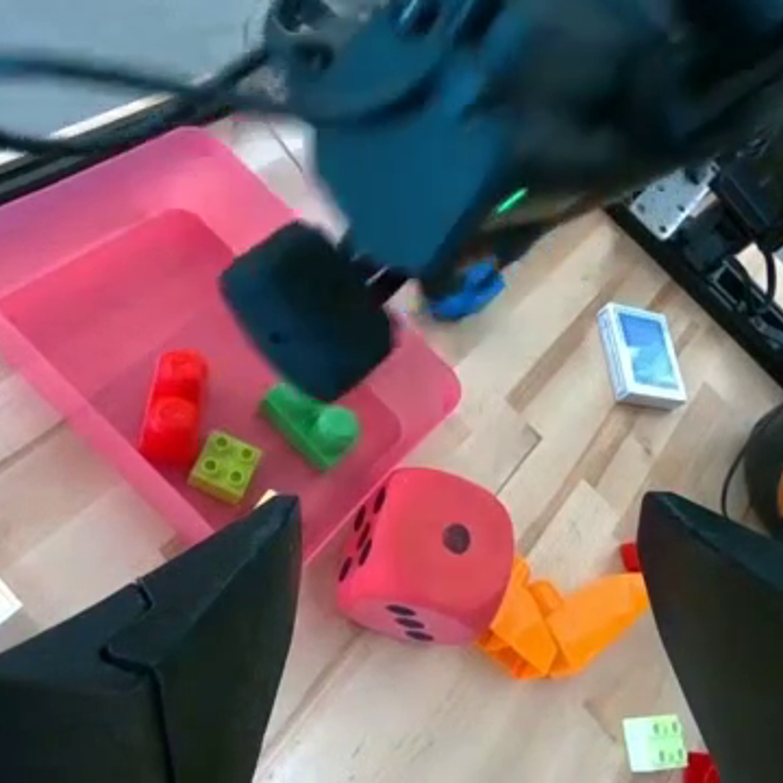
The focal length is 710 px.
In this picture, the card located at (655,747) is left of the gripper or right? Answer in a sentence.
Compared with the jaws, the card located at (655,747) is off to the right.
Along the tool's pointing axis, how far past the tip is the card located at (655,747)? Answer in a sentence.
In the pointing direction, the distance still to close between the jaws and the card located at (655,747) is 25.5 centimetres.
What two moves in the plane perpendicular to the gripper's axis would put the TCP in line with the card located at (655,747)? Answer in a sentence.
The alignment correction needed for the card located at (655,747) in the gripper's own frame is 14.7 centimetres to the right and 31.4 centimetres down.
